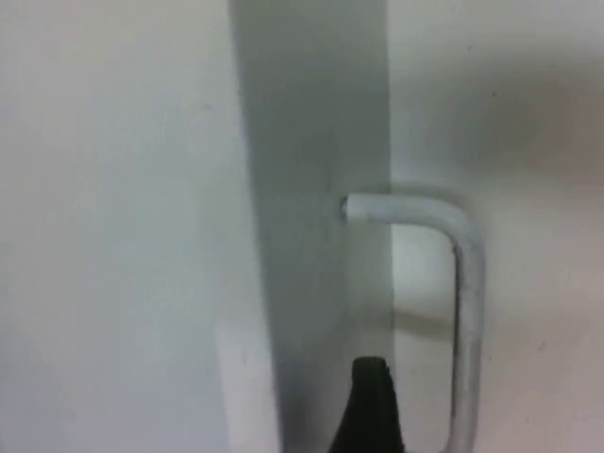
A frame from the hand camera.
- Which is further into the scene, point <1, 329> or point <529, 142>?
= point <1, 329>
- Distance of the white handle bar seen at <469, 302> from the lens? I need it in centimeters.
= 15.3
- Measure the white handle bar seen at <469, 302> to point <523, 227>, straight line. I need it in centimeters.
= 2.4
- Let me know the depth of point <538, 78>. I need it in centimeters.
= 13.4
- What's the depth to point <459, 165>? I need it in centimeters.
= 14.9
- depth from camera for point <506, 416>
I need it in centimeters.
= 16.3
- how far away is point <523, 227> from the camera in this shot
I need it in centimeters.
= 14.5
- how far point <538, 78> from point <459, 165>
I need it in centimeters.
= 2.8
